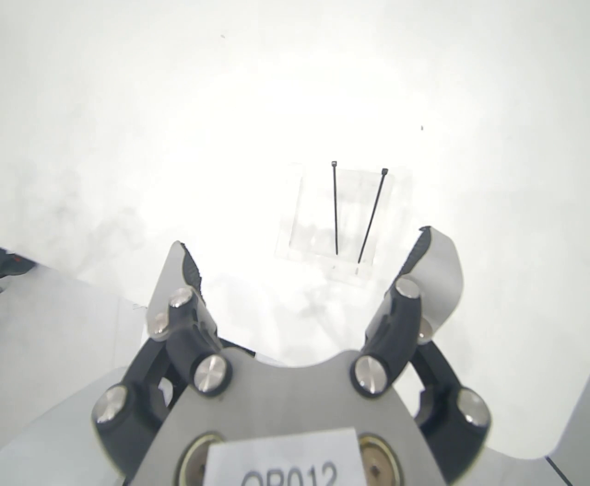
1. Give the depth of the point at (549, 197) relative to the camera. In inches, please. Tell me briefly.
The distance from the camera to the point at (549, 197) is 7.2 in.
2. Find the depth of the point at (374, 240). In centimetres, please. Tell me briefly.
In this image, the depth of the point at (374, 240) is roughly 21.6 cm.
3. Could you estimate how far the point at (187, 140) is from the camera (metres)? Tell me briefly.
The distance between the lens and the point at (187, 140) is 0.262 m.
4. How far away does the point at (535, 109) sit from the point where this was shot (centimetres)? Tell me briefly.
The point at (535, 109) has a depth from the camera of 17.8 cm.
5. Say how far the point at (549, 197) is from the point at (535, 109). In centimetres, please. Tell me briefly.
The estimated distance from the point at (535, 109) to the point at (549, 197) is 7.8 cm.
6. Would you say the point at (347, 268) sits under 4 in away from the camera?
no
